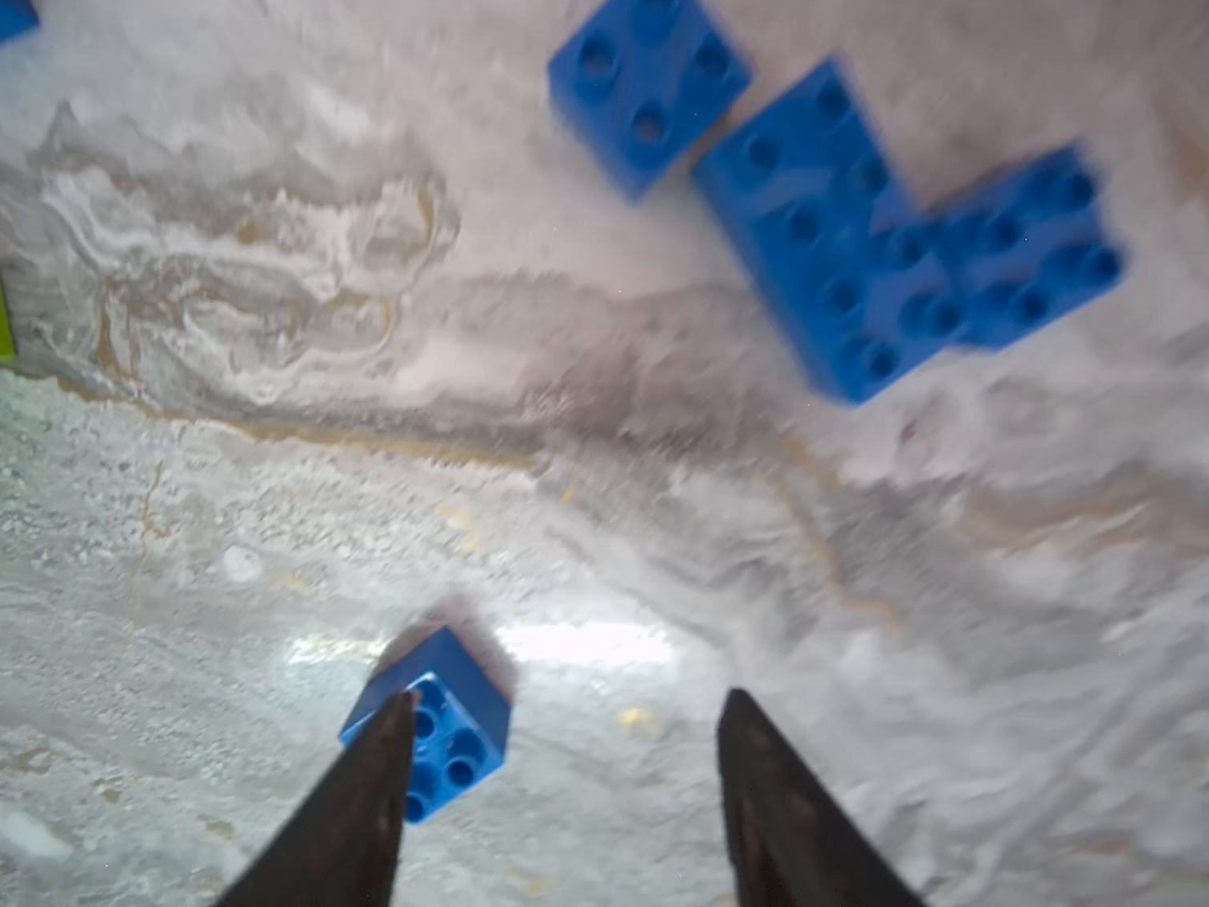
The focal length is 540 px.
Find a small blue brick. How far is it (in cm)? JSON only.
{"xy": [807, 195], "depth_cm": 11.4}
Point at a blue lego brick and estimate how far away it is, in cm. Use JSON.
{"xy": [647, 75], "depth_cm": 11.0}
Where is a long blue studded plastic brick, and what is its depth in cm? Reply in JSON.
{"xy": [1032, 255], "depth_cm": 11.5}
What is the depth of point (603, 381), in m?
0.143
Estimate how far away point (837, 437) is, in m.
0.145
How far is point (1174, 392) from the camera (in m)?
0.142
